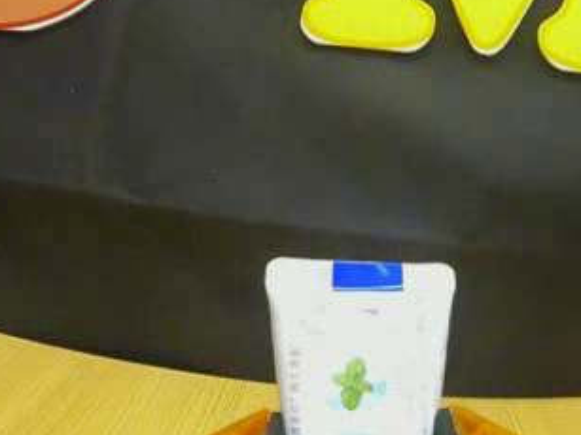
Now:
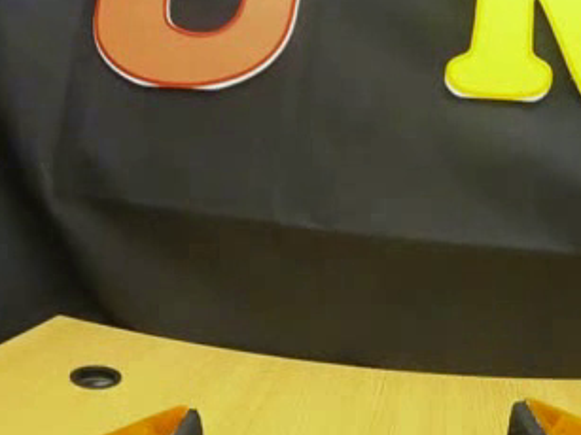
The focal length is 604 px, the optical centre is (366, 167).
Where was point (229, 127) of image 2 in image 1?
[44, 77]
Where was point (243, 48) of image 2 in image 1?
out of view
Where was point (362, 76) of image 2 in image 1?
[202, 18]
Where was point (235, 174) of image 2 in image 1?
[44, 134]
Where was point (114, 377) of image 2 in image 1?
out of view
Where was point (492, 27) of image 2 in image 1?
out of view
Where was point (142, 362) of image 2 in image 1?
out of view
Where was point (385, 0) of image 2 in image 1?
out of view
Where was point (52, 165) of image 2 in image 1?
out of view
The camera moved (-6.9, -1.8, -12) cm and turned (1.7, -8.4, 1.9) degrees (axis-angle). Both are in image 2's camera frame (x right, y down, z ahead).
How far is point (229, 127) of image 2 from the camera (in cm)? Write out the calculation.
In image 1: (44, 77)
Lens distortion: too large to triangulate
Depth by eye: about 63.3 cm
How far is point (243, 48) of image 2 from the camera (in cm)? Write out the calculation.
In image 1: out of view, so can't triangulate
Depth by eye: about 63.4 cm
